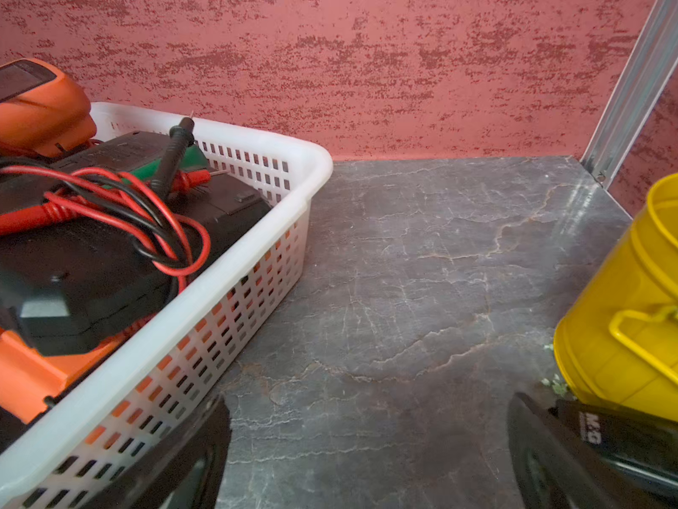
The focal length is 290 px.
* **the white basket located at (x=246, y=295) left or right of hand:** Left.
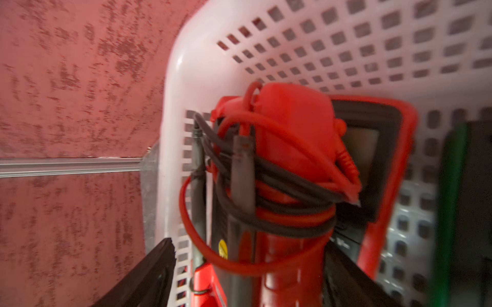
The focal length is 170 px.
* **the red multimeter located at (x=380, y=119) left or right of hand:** Right.
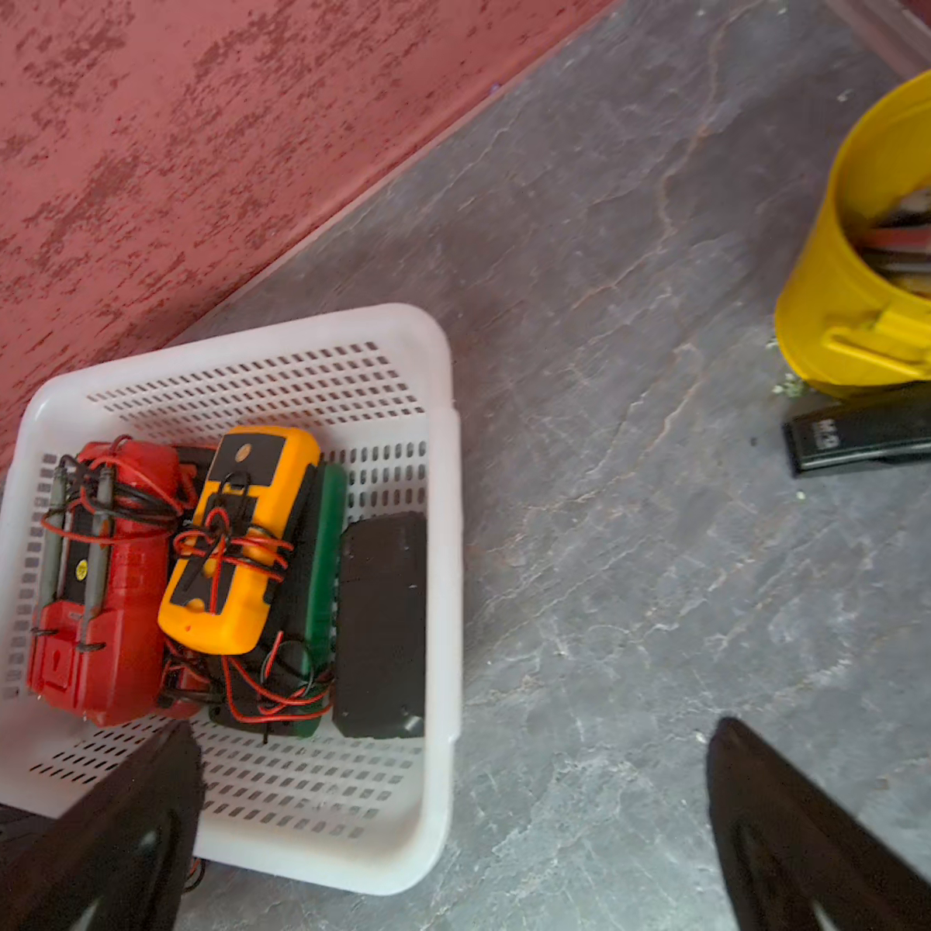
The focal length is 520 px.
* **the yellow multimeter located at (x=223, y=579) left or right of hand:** Left.
